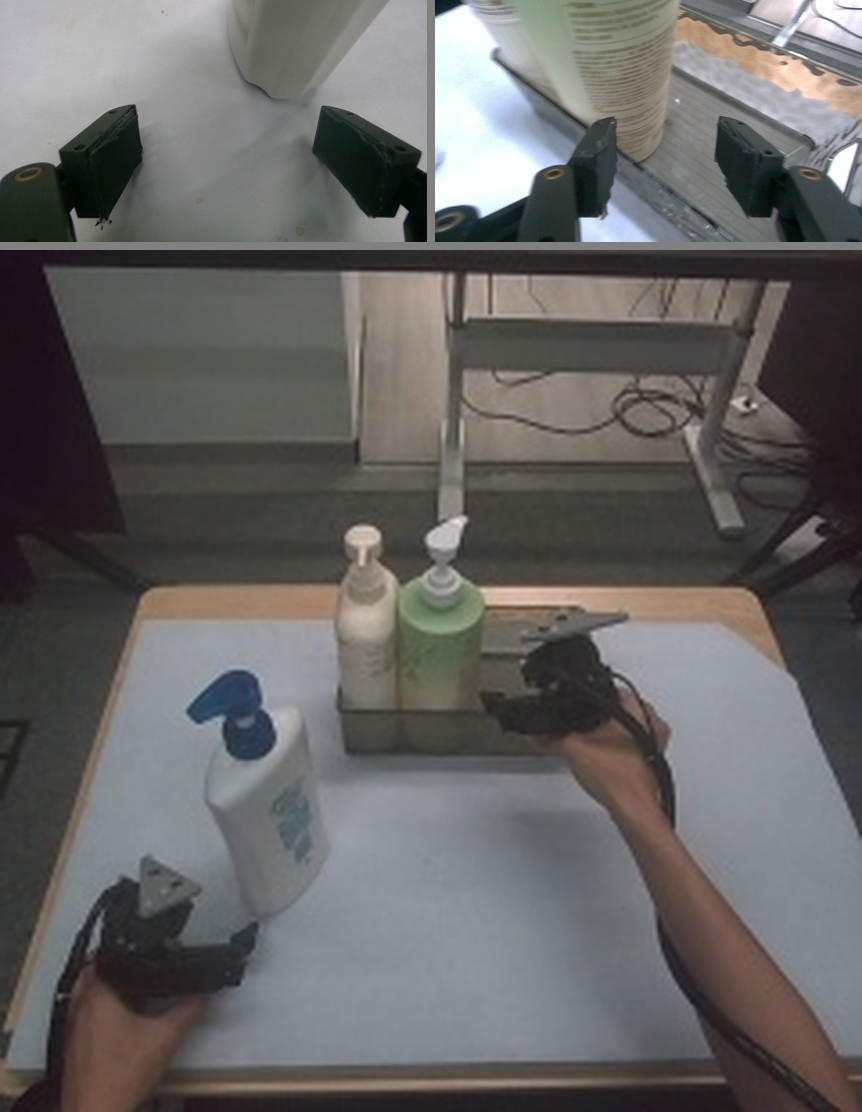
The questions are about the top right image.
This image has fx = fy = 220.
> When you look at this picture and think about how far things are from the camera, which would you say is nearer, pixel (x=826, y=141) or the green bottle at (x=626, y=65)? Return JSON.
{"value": "green bottle at (x=626, y=65)"}
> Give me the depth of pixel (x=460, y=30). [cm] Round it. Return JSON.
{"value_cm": 31}
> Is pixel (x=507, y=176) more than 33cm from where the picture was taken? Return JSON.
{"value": false}
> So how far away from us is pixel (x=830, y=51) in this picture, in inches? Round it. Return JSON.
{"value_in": 48}
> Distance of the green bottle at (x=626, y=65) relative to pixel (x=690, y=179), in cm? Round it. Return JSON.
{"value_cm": 13}
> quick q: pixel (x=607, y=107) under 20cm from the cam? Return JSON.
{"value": true}
